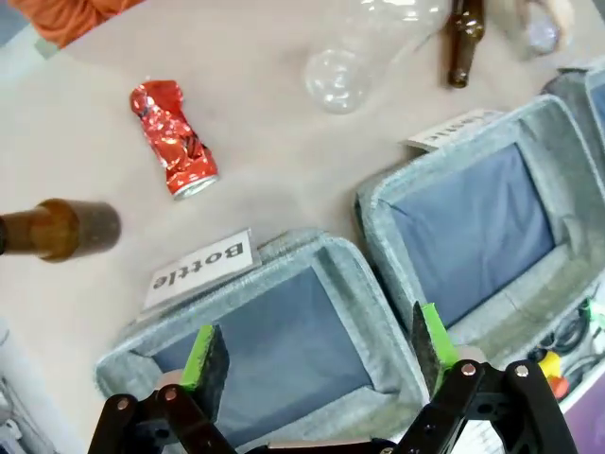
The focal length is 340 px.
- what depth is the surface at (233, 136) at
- The camera is 0.349 m from the surface at (233, 136).
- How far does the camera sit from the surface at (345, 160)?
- 0.365 m, roughly.
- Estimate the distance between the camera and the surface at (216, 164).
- That's 0.348 m.
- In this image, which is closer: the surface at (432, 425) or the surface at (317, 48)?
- The surface at (432, 425) is closest.
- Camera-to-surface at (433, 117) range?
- It's about 0.377 m away.
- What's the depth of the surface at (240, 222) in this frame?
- Looks like 0.354 m.
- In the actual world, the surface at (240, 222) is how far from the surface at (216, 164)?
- approx 0.067 m
